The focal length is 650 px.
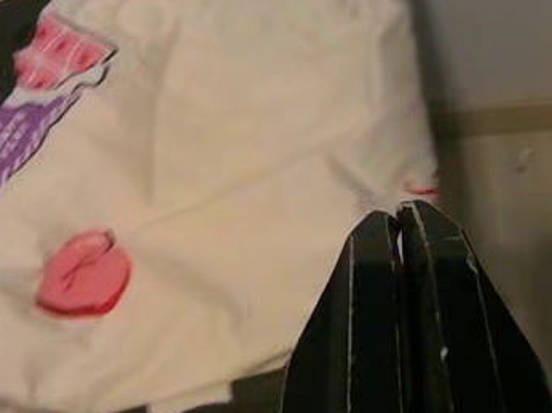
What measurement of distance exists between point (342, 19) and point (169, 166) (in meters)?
0.17

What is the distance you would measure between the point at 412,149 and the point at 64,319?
0.25m

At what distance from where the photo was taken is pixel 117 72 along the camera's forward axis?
51.2cm

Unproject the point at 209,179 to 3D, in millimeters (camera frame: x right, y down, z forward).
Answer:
(-44, -19, 458)

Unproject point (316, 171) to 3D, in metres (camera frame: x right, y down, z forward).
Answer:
(0.028, -0.023, 0.432)

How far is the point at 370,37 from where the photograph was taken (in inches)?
18.83

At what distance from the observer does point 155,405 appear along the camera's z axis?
1.257 ft

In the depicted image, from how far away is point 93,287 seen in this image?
0.44m

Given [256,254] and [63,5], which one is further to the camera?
[63,5]

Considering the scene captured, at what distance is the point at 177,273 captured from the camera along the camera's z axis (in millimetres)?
427

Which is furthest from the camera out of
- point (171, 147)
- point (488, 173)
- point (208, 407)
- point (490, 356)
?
point (488, 173)

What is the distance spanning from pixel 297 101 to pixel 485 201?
0.52m

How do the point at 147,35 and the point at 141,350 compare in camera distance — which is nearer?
the point at 141,350

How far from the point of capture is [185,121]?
0.49 meters

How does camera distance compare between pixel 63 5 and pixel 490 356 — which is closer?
pixel 490 356

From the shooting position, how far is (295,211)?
1.389 ft

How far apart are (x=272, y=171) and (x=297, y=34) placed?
0.12 m

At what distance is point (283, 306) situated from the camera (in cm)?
39.4

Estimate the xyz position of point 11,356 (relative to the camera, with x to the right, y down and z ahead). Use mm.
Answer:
(-156, 89, 420)

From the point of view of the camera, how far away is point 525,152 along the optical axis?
91.8 centimetres

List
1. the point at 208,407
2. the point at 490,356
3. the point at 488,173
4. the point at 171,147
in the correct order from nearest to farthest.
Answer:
the point at 490,356
the point at 208,407
the point at 171,147
the point at 488,173

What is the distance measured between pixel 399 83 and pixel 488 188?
0.50 meters
